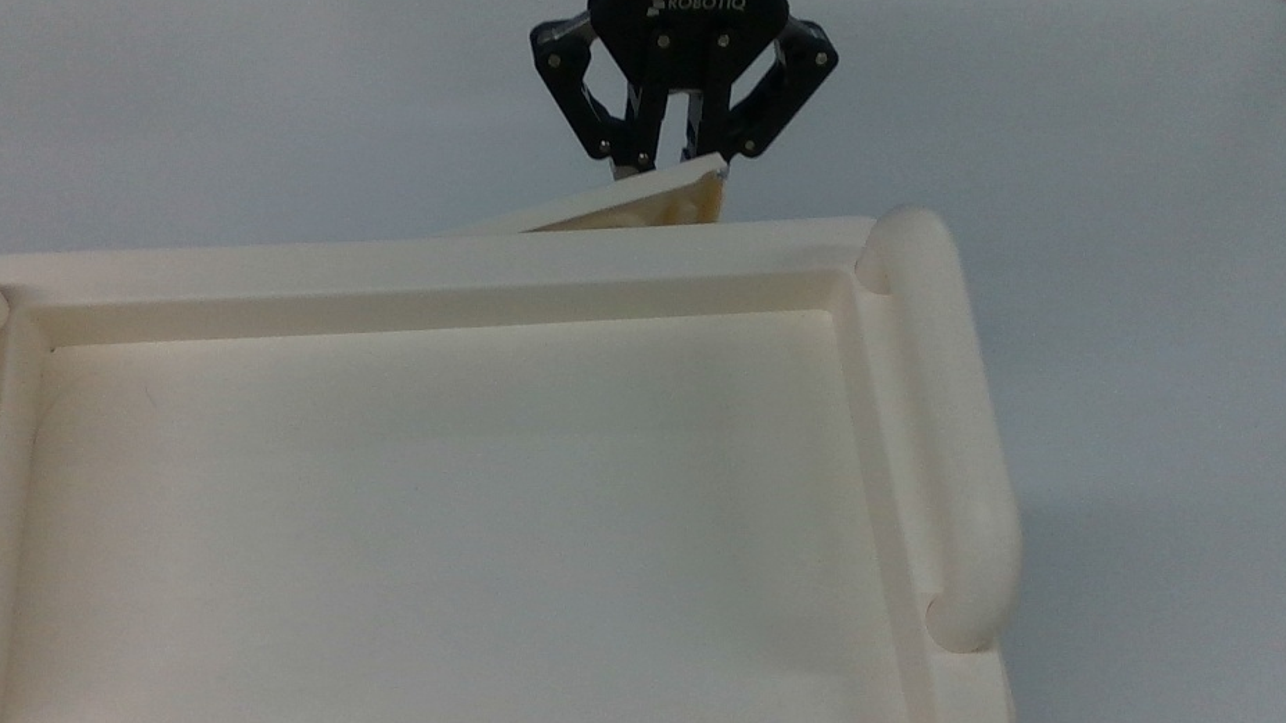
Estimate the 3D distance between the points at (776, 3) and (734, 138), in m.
0.064
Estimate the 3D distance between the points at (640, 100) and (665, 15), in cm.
3.6
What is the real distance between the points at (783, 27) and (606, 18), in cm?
7.6
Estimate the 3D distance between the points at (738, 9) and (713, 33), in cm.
1.5
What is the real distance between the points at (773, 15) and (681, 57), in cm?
4.1
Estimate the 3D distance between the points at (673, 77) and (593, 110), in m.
0.037
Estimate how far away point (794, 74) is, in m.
0.535
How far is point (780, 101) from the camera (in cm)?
54.3
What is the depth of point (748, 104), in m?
0.564
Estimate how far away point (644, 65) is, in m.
0.519
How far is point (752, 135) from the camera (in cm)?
55.2
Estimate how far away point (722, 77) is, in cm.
52.6
